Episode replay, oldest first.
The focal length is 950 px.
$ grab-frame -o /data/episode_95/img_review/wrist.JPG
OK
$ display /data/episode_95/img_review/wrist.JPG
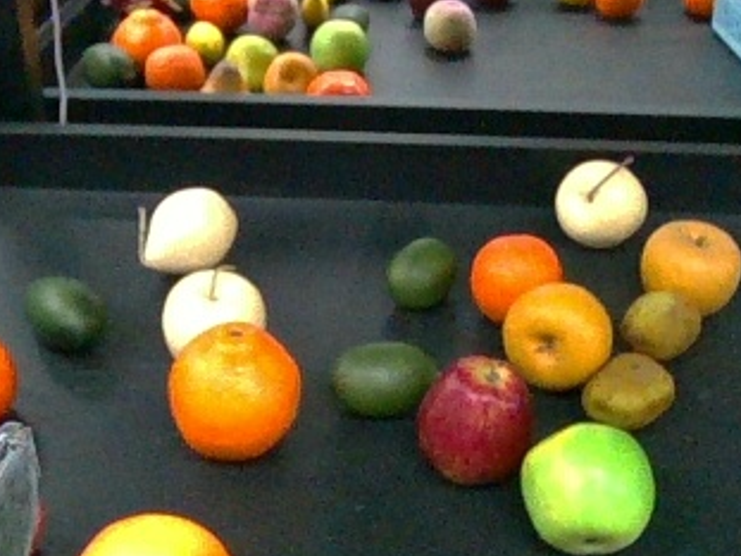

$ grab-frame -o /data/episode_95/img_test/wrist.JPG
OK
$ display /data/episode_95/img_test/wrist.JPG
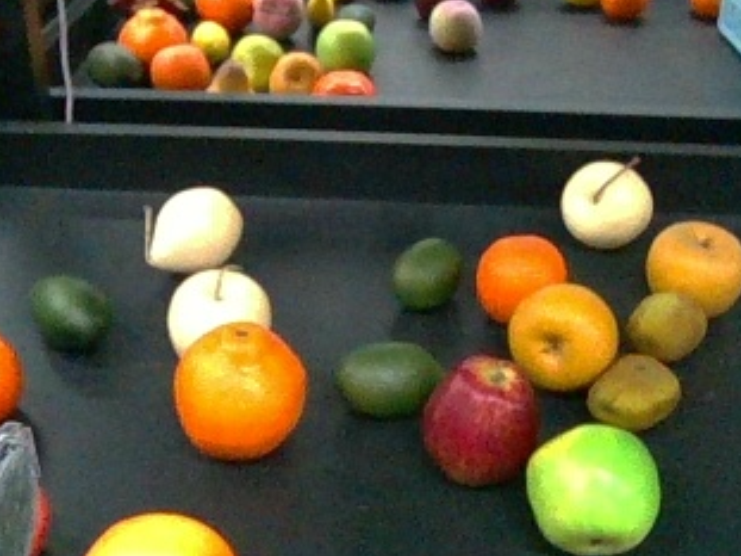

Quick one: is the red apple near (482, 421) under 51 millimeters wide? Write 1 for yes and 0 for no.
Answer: 0
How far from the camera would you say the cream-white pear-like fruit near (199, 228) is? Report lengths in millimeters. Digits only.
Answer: 887
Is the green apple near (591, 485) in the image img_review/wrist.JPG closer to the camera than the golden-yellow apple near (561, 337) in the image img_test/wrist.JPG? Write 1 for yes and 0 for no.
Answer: 1
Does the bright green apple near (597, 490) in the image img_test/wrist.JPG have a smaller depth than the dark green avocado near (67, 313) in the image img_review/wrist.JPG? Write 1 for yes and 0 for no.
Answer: 1
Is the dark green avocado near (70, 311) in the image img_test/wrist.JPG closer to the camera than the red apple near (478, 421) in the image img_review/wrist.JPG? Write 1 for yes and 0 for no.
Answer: 0
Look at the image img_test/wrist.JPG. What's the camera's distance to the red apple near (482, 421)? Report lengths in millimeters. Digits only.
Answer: 644
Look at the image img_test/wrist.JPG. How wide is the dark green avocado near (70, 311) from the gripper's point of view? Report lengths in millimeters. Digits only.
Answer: 67
